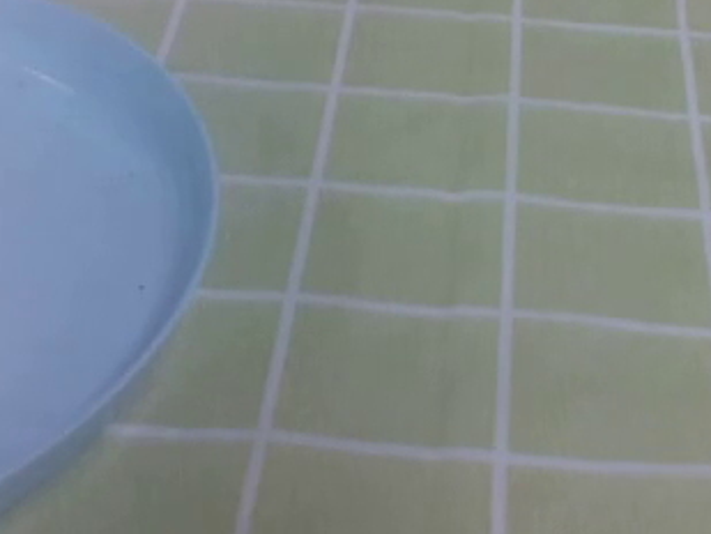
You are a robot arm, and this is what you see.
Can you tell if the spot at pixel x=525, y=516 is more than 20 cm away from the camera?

Yes

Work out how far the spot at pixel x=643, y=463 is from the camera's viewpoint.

29 cm

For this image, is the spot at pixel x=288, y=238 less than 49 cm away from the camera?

Yes

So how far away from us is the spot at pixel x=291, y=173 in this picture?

36 cm

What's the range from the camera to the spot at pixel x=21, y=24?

38 cm

